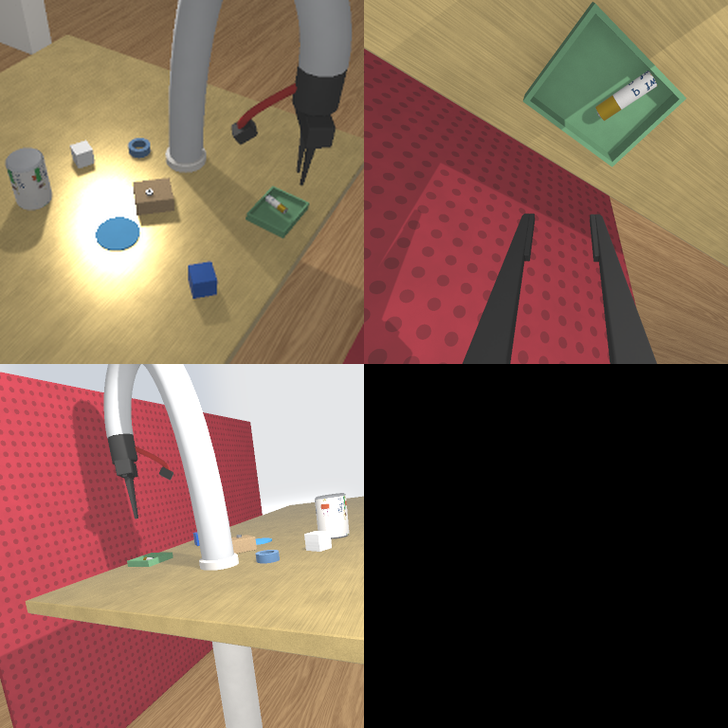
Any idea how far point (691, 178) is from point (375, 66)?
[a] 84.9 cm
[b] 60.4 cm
[b] 60.4 cm
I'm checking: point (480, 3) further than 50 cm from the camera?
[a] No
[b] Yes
[a] No
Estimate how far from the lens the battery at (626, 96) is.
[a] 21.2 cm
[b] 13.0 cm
[a] 21.2 cm
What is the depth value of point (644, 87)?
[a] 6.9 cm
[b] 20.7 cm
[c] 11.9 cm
[b] 20.7 cm
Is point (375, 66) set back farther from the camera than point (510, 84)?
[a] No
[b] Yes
[b] Yes
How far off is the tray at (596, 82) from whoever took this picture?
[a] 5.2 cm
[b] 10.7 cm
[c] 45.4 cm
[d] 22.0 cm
[d] 22.0 cm
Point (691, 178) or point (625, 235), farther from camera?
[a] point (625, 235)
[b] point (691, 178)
[a] point (625, 235)
